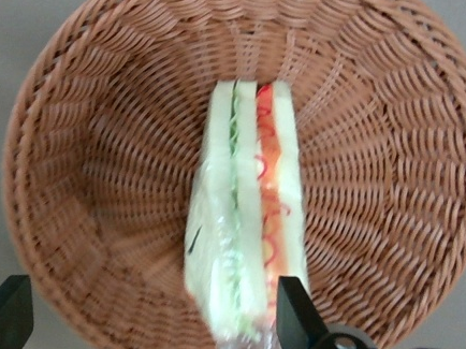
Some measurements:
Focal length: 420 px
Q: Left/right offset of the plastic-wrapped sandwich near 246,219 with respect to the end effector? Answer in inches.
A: Roughly 1.7 in right.
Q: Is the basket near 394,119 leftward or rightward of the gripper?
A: Right for the basket near 394,119.
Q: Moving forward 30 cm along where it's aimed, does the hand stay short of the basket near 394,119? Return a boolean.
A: false
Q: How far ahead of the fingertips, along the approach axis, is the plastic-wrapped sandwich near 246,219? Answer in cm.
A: Still 5.1 cm.
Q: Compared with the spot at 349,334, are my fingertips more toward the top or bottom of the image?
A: The fingertips are nearer the top of the image than the spot at 349,334.
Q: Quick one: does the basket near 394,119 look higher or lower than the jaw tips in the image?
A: The basket near 394,119 is higher in the image.
